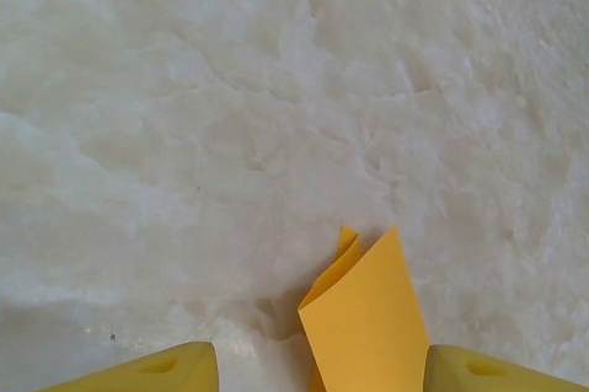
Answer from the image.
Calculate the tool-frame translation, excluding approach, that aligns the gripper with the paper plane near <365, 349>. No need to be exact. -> right: 2 centimetres / down: 12 centimetres
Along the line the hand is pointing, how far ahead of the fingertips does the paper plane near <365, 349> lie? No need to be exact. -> 12 centimetres
